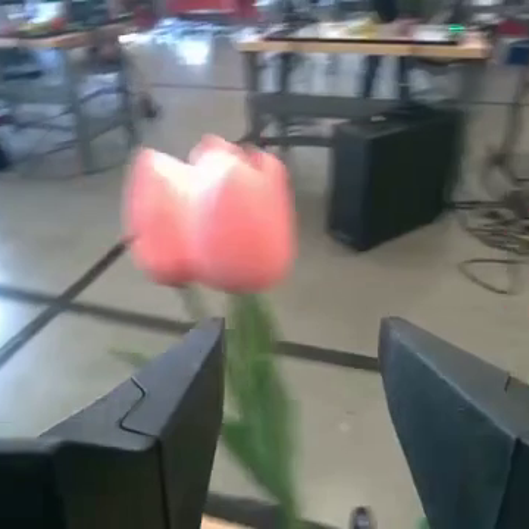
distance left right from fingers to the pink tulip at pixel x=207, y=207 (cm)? left: 2.9 centimeters
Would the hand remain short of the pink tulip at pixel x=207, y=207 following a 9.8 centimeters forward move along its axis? no
